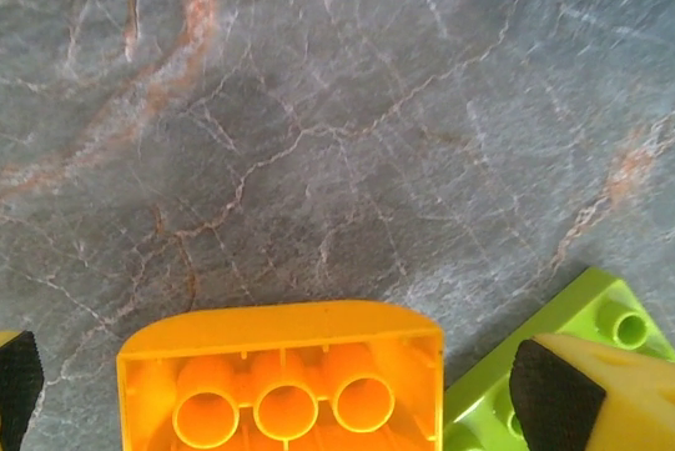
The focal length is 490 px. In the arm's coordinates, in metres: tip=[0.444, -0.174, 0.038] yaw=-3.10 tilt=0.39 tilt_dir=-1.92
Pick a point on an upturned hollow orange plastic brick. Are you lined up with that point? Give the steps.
Upturned hollow orange plastic brick: pixel (280, 391)
Spot straight below the gripper: (275, 349)
Gap right in the image: about 0.001 m
Gap up in the image: about -0.010 m
Image right, in the arm's axes = (cos(yaw), sin(yaw)) = (cos(-3.10), sin(-3.10)) = (-0.999, -0.042)
Image up, in the arm's axes = (-sin(yaw), cos(yaw)) = (0.042, -0.999)
Move = gap right * image right + gap up * image up = 0.001 * (-0.999, -0.042) + (-0.010) * (0.042, -0.999) = (-0.001, 0.010) m
Goal = tip + move = (0.444, -0.174) + (-0.001, 0.010) = (0.443, -0.164) m
Distance to move = sqrt((-0.001)^2 + 0.010^2) = 0.010 m
Lined up (within 0.02 m)? 0.010 < 0.02, so yes
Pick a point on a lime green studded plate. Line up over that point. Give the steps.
Lime green studded plate: pixel (608, 316)
Spot straight below the gripper: (275, 349)
Gap right in the image: about 0.081 m
Gap up in the image: about -0.002 m
Image right, in the arm's axes = (cos(yaw), sin(yaw)) = (cos(-3.10), sin(-3.10)) = (-0.999, -0.042)
Image up, in the arm's axes = (-sin(yaw), cos(yaw)) = (0.042, -0.999)
Move = gap right * image right + gap up * image up = 0.081 * (-0.999, -0.042) + (-0.002) * (0.042, -0.999) = (-0.081, -0.001) m
Goal = tip + move = (0.444, -0.174) + (-0.081, -0.001) = (0.363, -0.175) m
Distance to move = sqrt((-0.081)^2 + (-0.001)^2) = 0.081 m
Lined up to begin with (within 0.02 m)? 0.081 >= 0.02, so no
